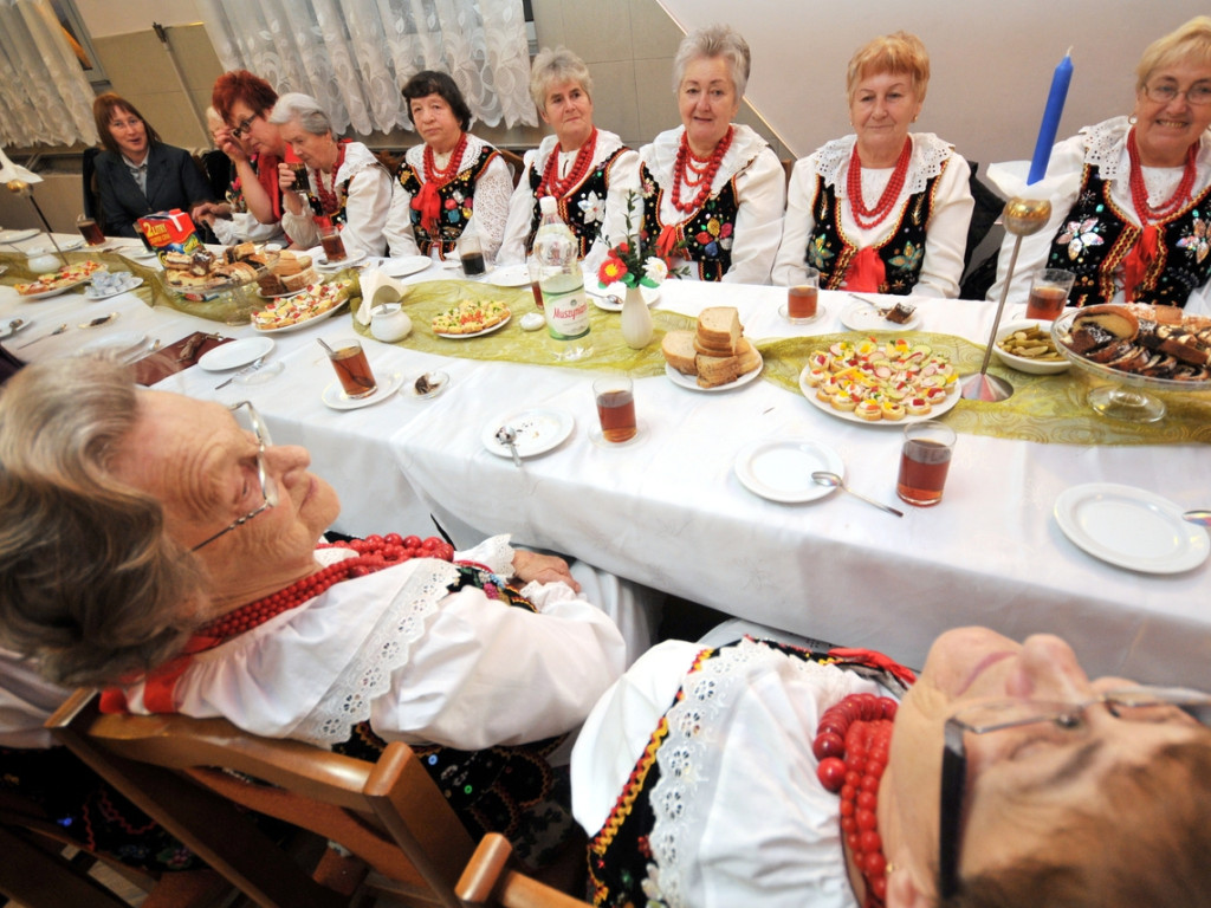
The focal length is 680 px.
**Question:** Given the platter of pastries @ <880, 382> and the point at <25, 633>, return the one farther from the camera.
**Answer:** The platter of pastries @ <880, 382>.

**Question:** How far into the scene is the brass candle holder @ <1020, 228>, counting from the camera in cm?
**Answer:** 107.8cm.

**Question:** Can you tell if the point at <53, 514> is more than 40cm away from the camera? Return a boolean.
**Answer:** True

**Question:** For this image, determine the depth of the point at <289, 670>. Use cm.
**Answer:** 79.0cm.

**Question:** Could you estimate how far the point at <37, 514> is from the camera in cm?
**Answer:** 65.9cm.

